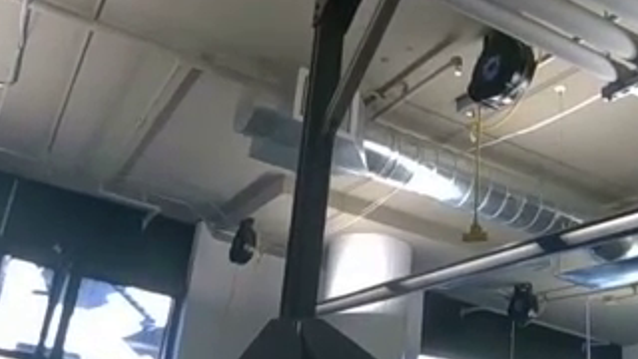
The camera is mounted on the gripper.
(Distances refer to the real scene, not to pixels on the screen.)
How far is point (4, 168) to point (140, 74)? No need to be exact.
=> Approximately 1.6 m.
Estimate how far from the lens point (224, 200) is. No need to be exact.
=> The camera is 4.4 m from point (224, 200).
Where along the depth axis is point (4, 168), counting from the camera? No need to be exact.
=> It's roughly 4.3 m from the lens.
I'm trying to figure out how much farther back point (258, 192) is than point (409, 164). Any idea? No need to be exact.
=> Around 0.9 m, I think.
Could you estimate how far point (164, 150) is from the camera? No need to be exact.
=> Estimated at 3.9 m.
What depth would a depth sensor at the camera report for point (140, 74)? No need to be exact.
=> Roughly 3.3 m.
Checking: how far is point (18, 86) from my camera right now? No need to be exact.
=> 3.5 m from the camera.
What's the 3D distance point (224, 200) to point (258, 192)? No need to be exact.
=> About 0.4 m.
